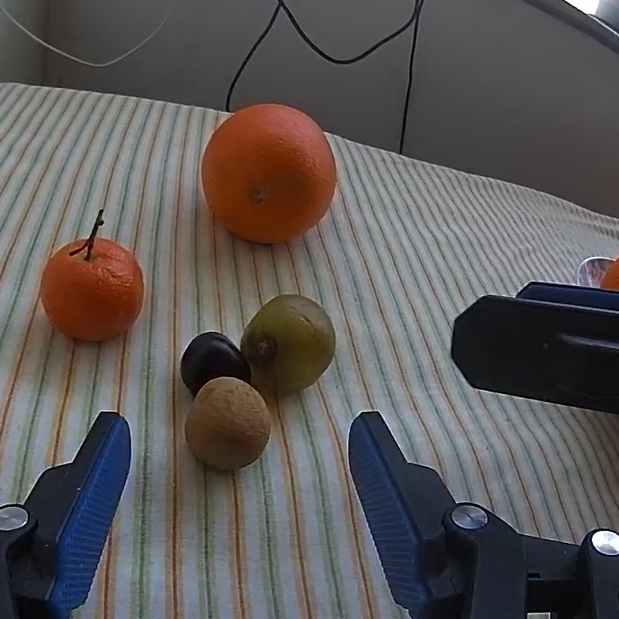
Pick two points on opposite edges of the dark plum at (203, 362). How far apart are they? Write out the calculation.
Real size ≈ 2.1 cm
Edges: (180, 367), (241, 354)
Apparent size = √((241 − 180)² + (367 − 354)²) = 62 px
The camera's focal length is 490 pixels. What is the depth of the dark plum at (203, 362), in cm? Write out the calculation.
Distance from the camera = focal length × real size / apparent size = 490 × 2.1 / 62 = 16.6 cm
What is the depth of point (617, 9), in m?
0.46
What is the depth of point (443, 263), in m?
0.26
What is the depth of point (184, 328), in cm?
18.7
